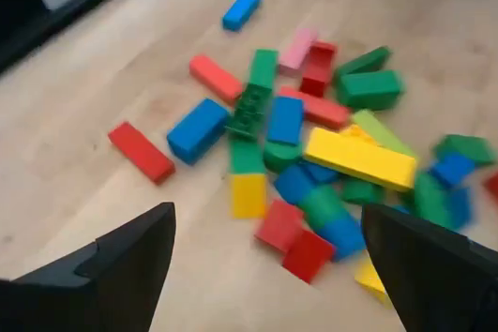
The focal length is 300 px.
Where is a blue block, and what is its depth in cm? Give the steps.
Position in the image: (195, 133)
Edge pixels: (174, 155), (222, 107)
Size in pixels = √((222 − 174)² + (155 − 107)²) = 68 px
Real size ≈ 6.6 cm
Distance from the camera = focal length × real size ÷ size in pixels = 300 × 6.6 ÷ 68 = 29.1 cm
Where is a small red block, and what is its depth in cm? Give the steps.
Position in the image: (310, 252)
Edge pixels: (295, 275), (320, 237)
Size in pixels = √((320 − 295)² + (275 − 237)²) = 45 px
Real size ≈ 3.6 cm
Distance from the camera = focal length × real size ÷ size in pixels = 300 × 3.6 ÷ 45 = 24.0 cm
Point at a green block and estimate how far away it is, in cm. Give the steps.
Position in the image: (369, 91)
Edge pixels: (336, 95), (403, 88)
Size in pixels = √((403 − 336)² + (95 − 88)²) = 67 px
Real size ≈ 6.7 cm
Distance from the camera = focal length × real size ÷ size in pixels = 300 × 6.7 ÷ 67 = 30.0 cm
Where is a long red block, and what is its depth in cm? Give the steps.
Position in the image: (139, 150)
Edge pixels: (132, 162), (151, 142)
Size in pixels = √((151 − 132)² + (162 − 142)²) = 28 px
Real size ≈ 2.6 cm
Distance from the camera = focal length × real size ÷ size in pixels = 300 × 2.6 ÷ 28 = 27.9 cm
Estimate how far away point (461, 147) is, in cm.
29.2
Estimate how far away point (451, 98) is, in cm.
34.1
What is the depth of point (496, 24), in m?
0.400
